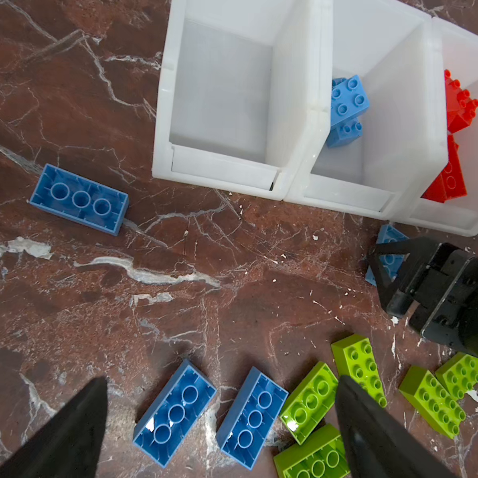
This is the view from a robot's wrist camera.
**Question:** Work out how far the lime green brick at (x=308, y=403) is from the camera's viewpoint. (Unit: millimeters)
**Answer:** 257

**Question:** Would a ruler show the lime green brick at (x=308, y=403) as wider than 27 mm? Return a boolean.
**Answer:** true

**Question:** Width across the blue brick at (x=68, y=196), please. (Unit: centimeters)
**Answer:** 3.3

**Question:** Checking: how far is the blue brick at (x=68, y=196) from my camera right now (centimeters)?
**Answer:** 21.1

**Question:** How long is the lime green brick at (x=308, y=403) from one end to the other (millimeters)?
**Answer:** 65

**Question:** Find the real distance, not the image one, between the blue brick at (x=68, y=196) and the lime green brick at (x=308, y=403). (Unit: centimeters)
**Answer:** 27.4

